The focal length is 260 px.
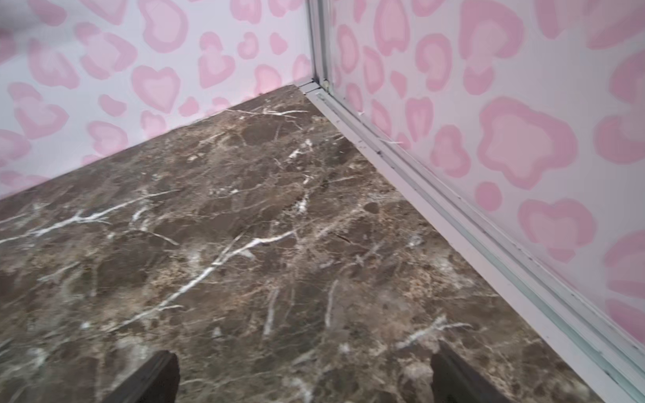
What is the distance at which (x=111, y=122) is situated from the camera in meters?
0.429

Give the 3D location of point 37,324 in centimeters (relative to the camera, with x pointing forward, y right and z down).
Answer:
(23.8, -29.0, 11.7)

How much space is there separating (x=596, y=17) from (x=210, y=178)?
388mm

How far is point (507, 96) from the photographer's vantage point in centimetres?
27.3

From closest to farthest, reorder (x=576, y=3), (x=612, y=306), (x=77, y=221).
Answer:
(x=576, y=3) → (x=612, y=306) → (x=77, y=221)

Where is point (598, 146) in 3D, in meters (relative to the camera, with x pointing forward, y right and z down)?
(0.228, 0.214, -0.039)

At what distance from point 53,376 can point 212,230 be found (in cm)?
18.1

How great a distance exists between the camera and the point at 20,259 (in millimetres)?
294

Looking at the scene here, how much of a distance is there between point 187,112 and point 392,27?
36.6 cm

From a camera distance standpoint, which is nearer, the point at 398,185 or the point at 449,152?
the point at 398,185

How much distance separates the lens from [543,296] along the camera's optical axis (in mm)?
265

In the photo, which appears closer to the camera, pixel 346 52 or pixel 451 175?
pixel 451 175

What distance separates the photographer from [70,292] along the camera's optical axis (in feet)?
0.850

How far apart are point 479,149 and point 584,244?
0.123 metres

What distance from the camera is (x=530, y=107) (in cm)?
26.0

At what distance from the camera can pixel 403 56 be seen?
14.48 inches

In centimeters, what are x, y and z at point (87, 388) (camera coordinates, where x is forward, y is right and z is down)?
(20.0, -19.9, 14.8)

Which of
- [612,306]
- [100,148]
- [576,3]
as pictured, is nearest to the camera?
[576,3]

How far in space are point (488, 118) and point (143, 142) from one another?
49.8 cm

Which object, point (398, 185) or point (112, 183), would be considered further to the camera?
point (112, 183)

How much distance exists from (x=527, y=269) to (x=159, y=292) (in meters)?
0.375

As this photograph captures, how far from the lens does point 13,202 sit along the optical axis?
0.368 metres

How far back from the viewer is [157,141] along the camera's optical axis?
0.429m
